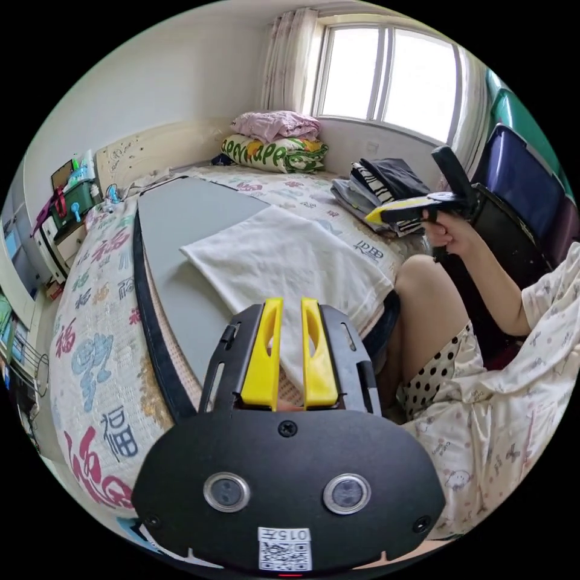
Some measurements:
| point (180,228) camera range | 60.4 cm |
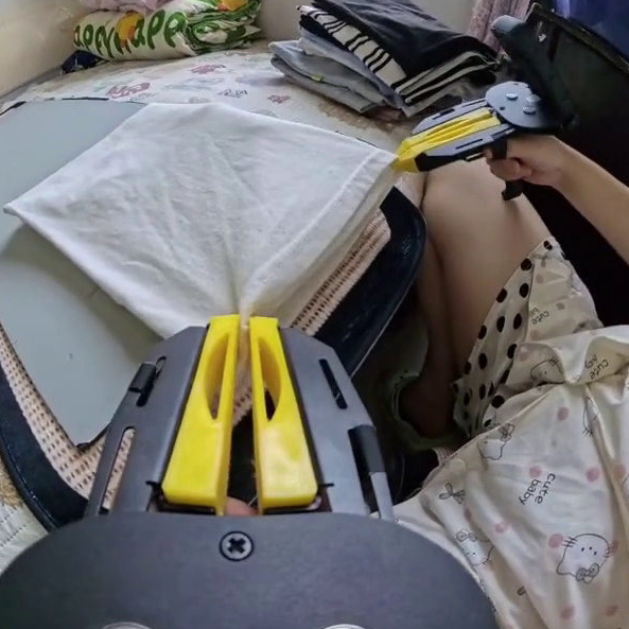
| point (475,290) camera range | 46.8 cm |
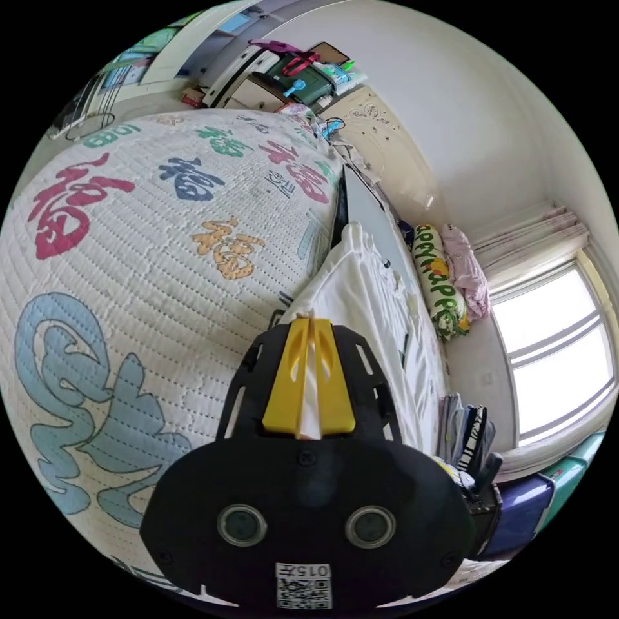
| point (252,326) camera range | 21.5 cm |
